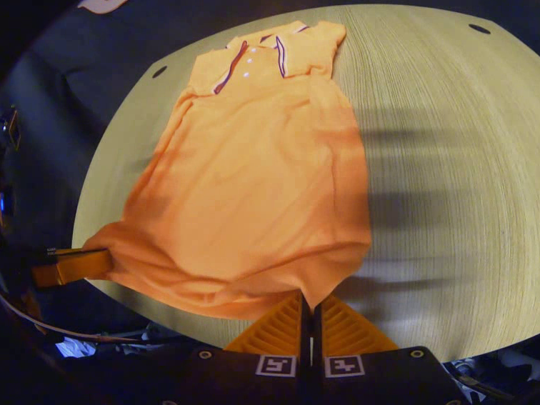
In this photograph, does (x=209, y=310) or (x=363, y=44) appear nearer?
(x=209, y=310)

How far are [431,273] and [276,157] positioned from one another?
0.168 meters

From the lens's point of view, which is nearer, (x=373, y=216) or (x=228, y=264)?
(x=373, y=216)

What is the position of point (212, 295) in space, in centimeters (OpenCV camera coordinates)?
(-5.3, 9.1, 18.2)

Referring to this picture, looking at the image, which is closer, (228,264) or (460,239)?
(460,239)

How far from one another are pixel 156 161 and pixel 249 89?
0.164m

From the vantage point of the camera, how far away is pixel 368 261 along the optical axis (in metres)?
0.148

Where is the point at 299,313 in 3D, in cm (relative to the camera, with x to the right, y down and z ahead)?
(1.4, 7.1, 11.4)

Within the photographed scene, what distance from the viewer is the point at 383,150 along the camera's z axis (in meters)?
0.171

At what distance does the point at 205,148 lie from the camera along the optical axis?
25.0 centimetres

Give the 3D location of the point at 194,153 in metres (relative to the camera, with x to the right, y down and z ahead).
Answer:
(-0.091, -0.065, 0.256)

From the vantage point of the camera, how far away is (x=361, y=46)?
0.234m

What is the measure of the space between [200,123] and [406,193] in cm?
25.6

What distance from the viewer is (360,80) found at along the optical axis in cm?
20.9

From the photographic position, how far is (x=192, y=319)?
0.639 feet

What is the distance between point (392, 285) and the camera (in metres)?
0.134

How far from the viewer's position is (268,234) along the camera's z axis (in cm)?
18.2

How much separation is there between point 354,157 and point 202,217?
0.153 metres

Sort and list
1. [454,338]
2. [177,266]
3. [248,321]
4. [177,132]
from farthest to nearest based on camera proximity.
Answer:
[177,132]
[177,266]
[248,321]
[454,338]

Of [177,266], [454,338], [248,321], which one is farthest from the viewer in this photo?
[177,266]

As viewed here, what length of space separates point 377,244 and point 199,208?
16.8cm

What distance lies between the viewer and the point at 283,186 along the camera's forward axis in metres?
0.190

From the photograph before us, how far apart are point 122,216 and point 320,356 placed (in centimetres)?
30.5
